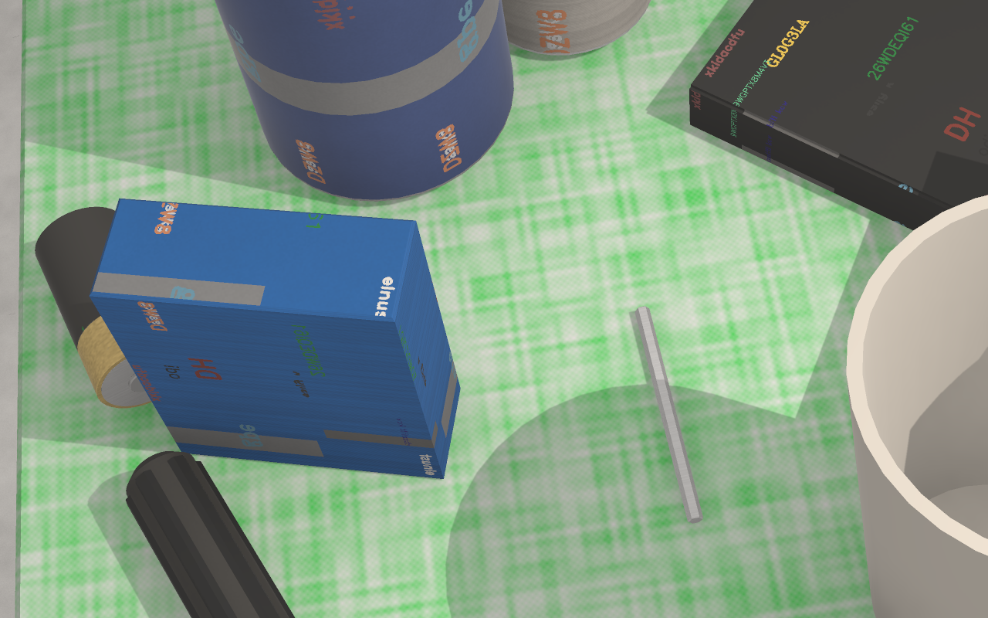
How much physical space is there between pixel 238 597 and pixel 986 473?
183mm

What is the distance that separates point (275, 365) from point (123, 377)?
2.59 inches

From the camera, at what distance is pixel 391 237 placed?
0.40 m

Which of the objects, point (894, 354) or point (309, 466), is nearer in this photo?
point (894, 354)

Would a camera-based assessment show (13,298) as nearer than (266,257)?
No

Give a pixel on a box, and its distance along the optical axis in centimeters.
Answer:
(282, 334), 40.5 centimeters

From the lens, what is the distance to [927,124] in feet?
1.57

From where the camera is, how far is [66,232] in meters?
0.48

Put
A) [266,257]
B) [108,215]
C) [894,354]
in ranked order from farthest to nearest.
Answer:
[108,215], [266,257], [894,354]

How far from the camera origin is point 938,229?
1.162 feet

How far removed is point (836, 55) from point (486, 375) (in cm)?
13.1

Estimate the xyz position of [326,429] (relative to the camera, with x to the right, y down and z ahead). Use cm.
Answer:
(-4.1, 3.0, 44.6)

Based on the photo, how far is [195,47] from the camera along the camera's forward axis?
54.3 centimetres

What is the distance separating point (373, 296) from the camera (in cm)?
39.5

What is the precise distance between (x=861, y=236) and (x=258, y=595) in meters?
0.19

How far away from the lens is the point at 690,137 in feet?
1.66

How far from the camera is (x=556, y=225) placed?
49.7 cm

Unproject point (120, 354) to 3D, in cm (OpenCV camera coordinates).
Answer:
(-9.6, 1.2, 46.1)
